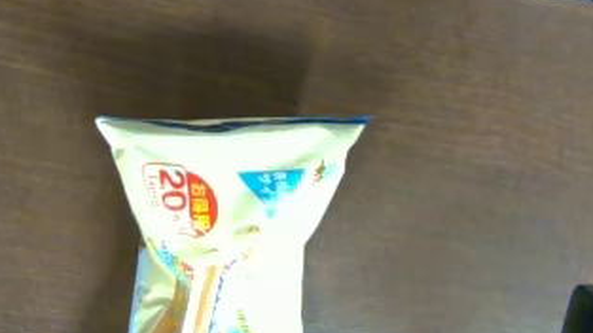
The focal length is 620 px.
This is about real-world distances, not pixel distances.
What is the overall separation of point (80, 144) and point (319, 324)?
0.570 feet

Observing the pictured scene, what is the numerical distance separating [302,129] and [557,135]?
0.634 ft

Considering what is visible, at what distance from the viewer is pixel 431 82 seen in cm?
37.9

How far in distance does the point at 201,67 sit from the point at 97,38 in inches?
2.32

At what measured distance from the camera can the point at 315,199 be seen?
0.309m

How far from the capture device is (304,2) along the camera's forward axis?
1.159 ft

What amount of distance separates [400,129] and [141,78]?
157mm

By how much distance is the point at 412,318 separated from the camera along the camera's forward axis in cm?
39.1

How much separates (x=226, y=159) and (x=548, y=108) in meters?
0.229

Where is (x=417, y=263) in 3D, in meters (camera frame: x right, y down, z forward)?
(0.074, 0.059, 0.388)

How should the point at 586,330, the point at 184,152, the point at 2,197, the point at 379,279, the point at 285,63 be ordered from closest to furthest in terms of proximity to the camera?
the point at 586,330 → the point at 184,152 → the point at 2,197 → the point at 285,63 → the point at 379,279

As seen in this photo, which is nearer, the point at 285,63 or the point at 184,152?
the point at 184,152

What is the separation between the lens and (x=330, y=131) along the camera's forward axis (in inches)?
12.37

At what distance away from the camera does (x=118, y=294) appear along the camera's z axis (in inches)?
13.53

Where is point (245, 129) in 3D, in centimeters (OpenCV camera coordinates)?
(-2.5, -1.8, 29.3)

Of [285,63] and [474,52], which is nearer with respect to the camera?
[285,63]

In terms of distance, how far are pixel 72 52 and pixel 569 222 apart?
0.326 meters

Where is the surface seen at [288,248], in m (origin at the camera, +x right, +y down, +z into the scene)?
(-0.004, 0.041, 0.319)

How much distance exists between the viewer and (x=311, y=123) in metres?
0.311

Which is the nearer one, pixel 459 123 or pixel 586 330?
pixel 586 330

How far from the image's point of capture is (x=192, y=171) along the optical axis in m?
0.277

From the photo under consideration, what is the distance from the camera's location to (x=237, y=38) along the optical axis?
346mm

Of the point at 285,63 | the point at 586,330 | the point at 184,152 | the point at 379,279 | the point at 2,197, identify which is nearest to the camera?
the point at 586,330
